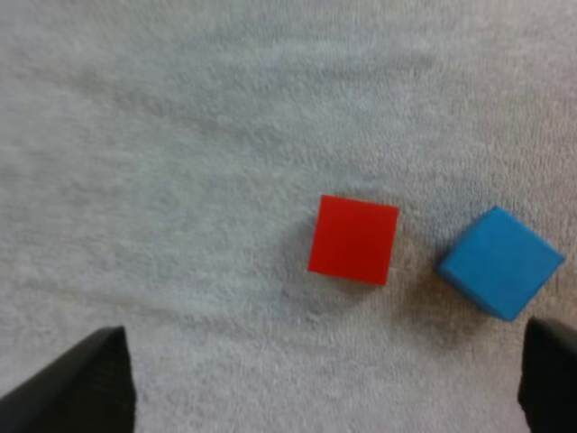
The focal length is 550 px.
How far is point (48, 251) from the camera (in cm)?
32.3
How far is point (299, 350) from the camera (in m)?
0.304
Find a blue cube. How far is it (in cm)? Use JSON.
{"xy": [499, 262], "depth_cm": 25.5}
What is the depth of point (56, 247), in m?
0.323
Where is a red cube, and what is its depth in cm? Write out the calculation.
Position in the image: (355, 230)
Endpoints: (346, 277), (361, 201)
Span in pixels = √((361 - 346)² + (277 - 201)²) = 77 px
True span ≈ 3.8 cm
Distance from the camera = focal length · true span / span in pixels = 550 · 3.8 / 77 = 27.1 cm
